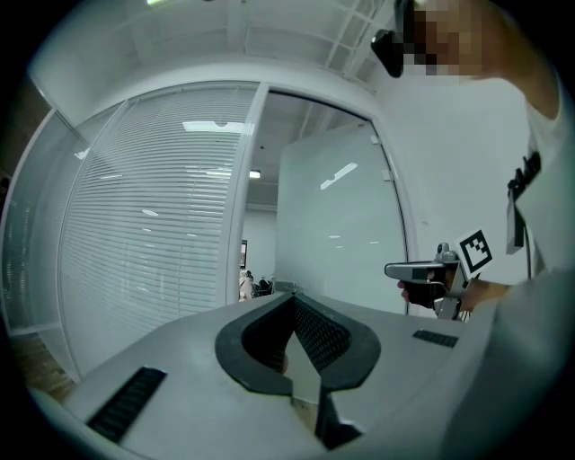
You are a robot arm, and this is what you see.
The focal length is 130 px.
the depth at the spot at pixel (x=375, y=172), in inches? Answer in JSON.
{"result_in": 28.6}
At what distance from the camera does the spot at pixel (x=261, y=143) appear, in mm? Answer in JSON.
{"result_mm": 2376}
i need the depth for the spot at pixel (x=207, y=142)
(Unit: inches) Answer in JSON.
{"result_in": 20.0}
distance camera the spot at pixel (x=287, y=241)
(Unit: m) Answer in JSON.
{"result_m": 1.025}
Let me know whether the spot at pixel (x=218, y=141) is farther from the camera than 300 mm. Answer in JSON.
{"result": true}
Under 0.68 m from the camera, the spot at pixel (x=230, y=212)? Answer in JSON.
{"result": true}
